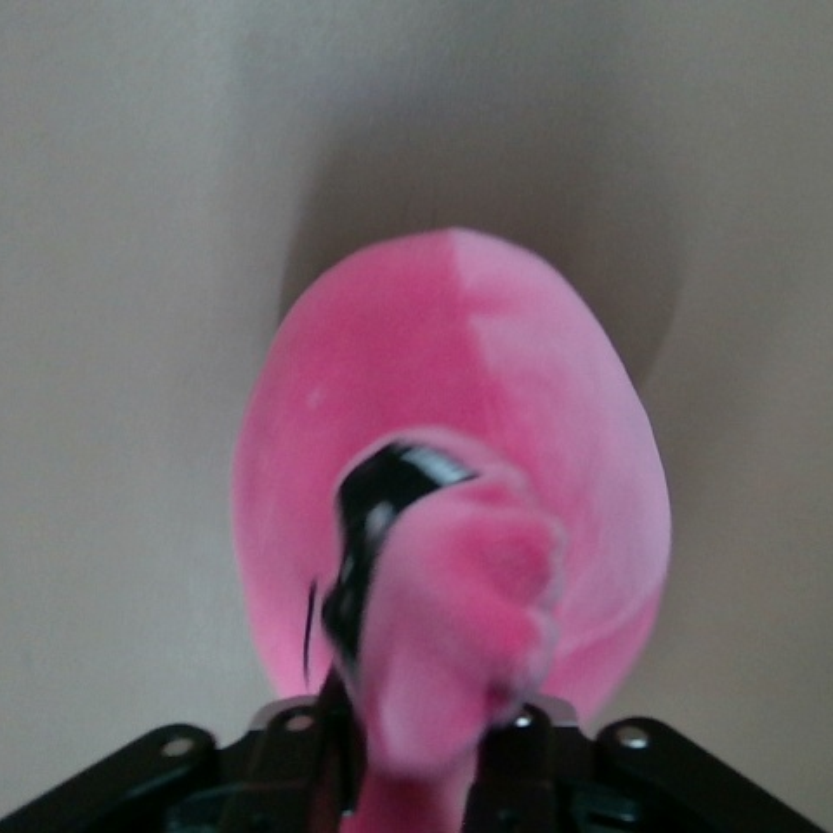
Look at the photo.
From this vantage point, how far off is the pink toy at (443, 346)? Answer in a sentence.
Answer: The distance between the lens and the pink toy is 19.1cm.
How much lateral travel brings the tool tip in line with the pink toy? Answer in a sentence.
Answer: Centering the tool tip on the pink toy calls for a sideways translation of 0.4cm right.
The pink toy: does the gripper go up or down in its camera picture to point straight at it? Answer in a sentence.
Answer: Seen from the hand camera, aiming at the pink toy calls for a shift up.
